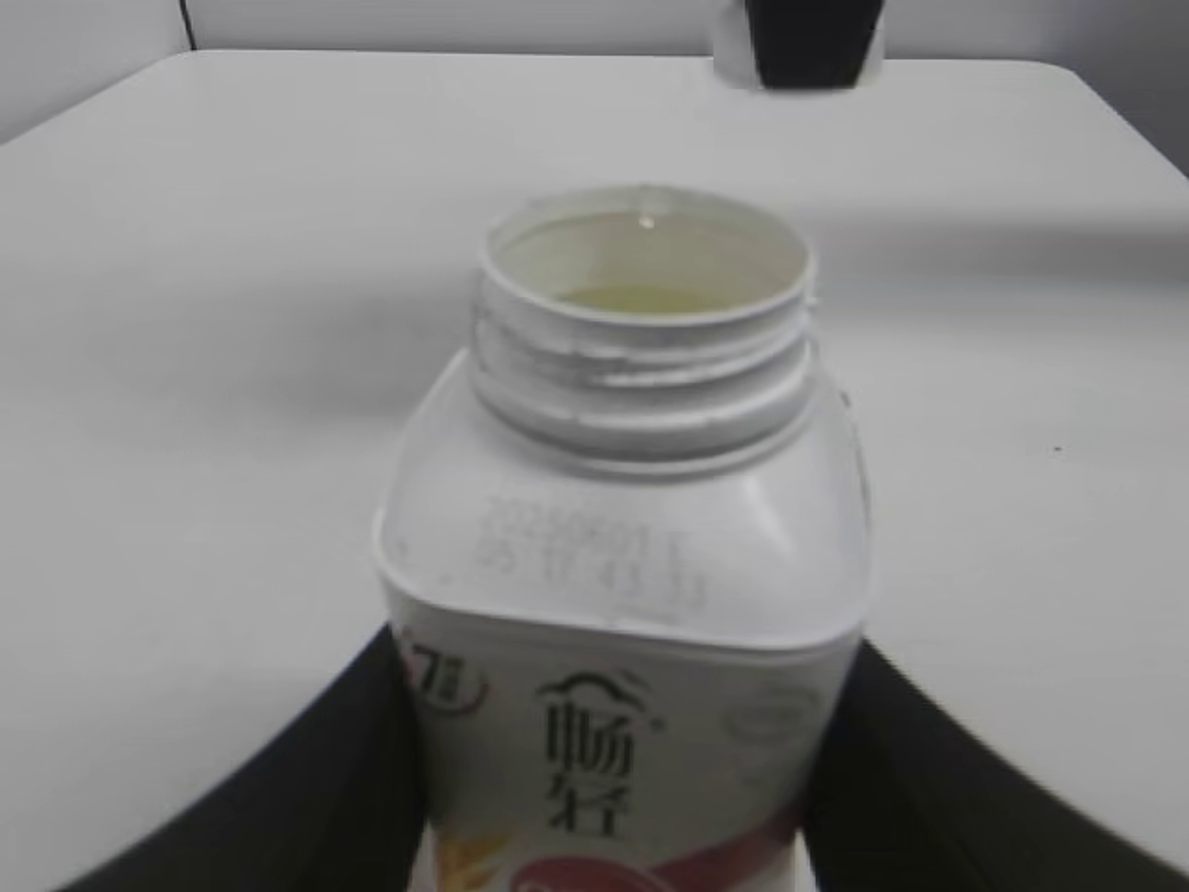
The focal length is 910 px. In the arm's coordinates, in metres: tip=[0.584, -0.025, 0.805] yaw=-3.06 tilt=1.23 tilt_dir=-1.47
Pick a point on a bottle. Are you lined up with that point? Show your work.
Bottle: at (623, 616)
Going straight down, the gripper lands at: (627, 889)
Offset right in the picture ≈ 0.002 m
Offset up in the picture ≈ -0.014 m, after correcting for the viewing angle (in raw pixels, the point is above the landing spot)
Picture right, in the arm's axes = (cos(yaw), sin(yaw)) = (cos(-3.06), sin(-3.06)) = (-0.997, -0.082)
Picture up, in the arm's axes = (-sin(yaw), cos(yaw)) = (0.082, -0.997)
Move = offset right × picture right + offset up × picture up = 0.002 × (-0.997, -0.082) + (-0.014) × (0.082, -0.997) = (-0.003, 0.014) m
Goal = tip + move = (0.584, -0.025) + (-0.003, 0.014) = (0.581, -0.011) m
Length of the move = √((-0.003)² + 0.014²) = 0.014 m
Lined up (within 0.02 m)? 0.014 < 0.02, so yes
